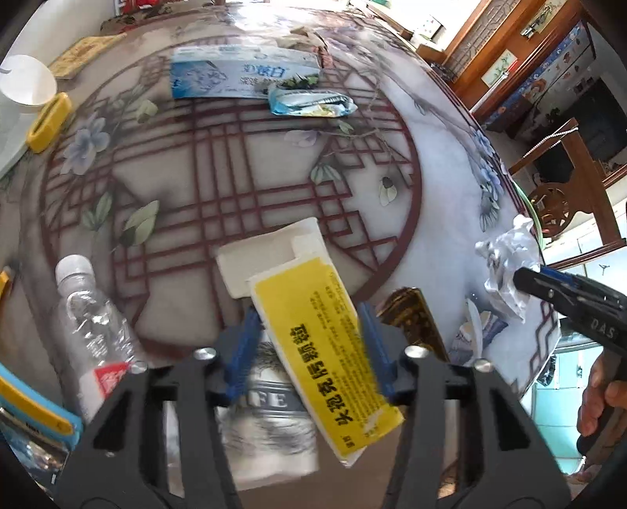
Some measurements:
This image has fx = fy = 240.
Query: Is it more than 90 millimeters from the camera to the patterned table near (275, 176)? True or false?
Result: True.
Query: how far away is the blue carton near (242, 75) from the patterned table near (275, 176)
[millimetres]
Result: Roughly 113 millimeters.
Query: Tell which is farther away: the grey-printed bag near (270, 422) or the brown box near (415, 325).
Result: The brown box.
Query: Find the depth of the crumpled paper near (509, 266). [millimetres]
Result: Roughly 157 millimeters.
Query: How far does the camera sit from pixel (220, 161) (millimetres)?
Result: Roughly 180 millimeters.
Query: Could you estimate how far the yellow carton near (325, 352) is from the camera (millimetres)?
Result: Roughly 103 millimeters.
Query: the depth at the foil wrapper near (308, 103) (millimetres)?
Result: Roughly 203 millimeters.
